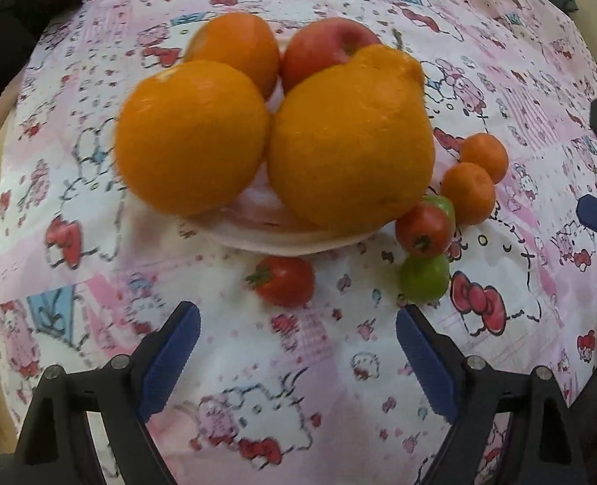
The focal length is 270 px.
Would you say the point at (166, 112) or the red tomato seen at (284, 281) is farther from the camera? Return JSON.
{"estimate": "red tomato seen at (284, 281)"}
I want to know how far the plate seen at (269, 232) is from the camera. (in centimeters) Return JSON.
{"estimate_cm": 14.7}
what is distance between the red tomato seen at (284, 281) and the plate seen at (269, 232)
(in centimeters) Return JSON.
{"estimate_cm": 3.1}
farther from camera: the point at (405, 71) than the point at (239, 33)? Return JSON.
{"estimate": false}
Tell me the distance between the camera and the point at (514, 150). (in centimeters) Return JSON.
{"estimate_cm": 19.9}
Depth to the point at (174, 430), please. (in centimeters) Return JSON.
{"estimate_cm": 11.8}
